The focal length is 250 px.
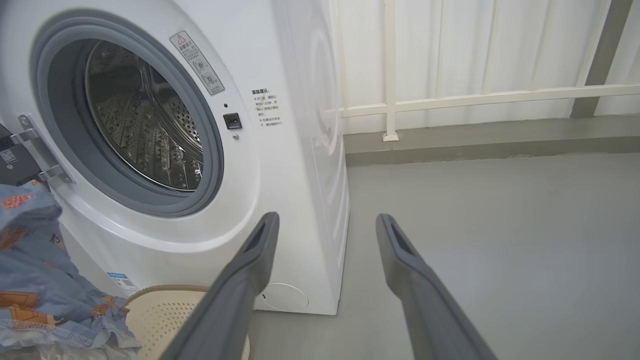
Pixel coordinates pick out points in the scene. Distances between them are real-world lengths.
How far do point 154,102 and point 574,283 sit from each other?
3.362ft

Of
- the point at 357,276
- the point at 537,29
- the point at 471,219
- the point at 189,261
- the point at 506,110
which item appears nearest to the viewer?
the point at 189,261

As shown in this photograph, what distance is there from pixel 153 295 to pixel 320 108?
0.546m

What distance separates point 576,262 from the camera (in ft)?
1.820

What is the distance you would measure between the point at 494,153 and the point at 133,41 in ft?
3.883

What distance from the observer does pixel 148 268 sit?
55.0 centimetres

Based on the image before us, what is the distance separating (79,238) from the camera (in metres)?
0.535

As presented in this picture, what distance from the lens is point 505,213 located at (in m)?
0.739

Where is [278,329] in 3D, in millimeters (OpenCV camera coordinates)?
(-95, 342, 546)

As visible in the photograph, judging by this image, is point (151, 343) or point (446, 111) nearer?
point (151, 343)

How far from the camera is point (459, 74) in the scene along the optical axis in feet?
3.256

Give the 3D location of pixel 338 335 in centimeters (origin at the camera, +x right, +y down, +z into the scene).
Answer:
(3.6, 33.3, 51.3)

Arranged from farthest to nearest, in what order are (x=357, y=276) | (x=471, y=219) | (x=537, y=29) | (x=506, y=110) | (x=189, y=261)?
(x=506, y=110)
(x=537, y=29)
(x=471, y=219)
(x=357, y=276)
(x=189, y=261)

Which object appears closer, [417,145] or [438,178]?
[438,178]

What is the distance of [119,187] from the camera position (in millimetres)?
481

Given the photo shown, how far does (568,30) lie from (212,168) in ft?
4.246

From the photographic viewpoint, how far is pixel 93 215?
49.9 cm

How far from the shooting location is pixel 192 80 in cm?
32.9

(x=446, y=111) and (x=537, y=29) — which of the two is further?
(x=446, y=111)

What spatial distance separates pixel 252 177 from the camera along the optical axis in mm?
392

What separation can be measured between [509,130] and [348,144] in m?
0.701

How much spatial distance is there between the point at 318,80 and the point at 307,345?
0.522 meters

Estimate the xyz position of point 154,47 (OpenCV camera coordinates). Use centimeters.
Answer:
(-21.9, -17.2, 31.2)
